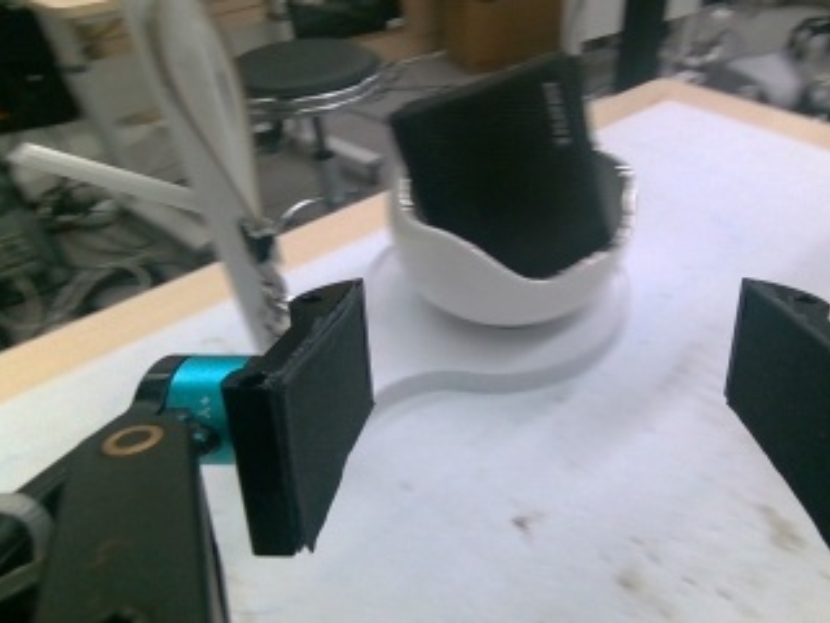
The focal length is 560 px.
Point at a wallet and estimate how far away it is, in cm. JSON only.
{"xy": [504, 157], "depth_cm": 28.8}
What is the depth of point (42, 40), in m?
1.894
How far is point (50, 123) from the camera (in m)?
2.033
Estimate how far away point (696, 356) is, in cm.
32.7
